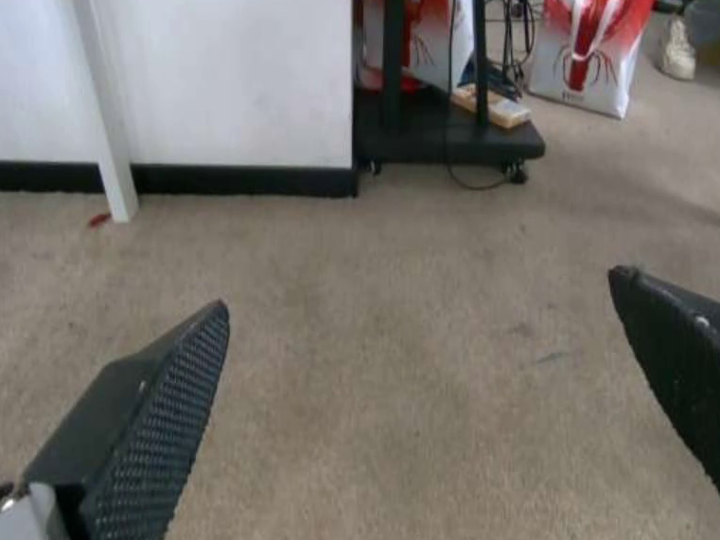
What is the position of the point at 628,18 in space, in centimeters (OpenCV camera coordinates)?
(73.9, -51.8, 120.8)

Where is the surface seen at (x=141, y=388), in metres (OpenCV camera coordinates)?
(-0.039, 0.016, 0.083)

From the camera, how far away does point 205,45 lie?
826 millimetres

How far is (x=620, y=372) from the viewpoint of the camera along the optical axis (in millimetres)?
635

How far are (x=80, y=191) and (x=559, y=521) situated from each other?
0.955 m

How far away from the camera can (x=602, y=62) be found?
126.8cm

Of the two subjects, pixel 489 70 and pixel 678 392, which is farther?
pixel 489 70

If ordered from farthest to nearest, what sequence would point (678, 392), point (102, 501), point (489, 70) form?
point (489, 70) → point (678, 392) → point (102, 501)

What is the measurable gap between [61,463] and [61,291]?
0.789 metres

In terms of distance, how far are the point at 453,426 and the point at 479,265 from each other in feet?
0.971

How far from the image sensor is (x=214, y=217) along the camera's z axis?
89.0cm

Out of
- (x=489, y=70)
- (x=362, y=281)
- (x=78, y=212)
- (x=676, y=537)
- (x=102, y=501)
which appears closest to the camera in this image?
(x=102, y=501)

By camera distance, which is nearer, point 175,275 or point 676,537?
point 676,537

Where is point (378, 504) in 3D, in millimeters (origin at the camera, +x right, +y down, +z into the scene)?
(22, 190, 495)

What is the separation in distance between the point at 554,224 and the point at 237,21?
67.0 centimetres

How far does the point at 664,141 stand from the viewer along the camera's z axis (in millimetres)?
1215

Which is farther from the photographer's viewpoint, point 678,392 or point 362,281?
point 362,281

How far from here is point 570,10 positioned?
1.273 m

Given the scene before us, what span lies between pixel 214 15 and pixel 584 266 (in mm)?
738

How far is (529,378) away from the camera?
624 millimetres

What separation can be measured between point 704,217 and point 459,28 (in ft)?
1.987

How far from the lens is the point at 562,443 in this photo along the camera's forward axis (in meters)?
0.554

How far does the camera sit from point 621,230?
2.938 feet
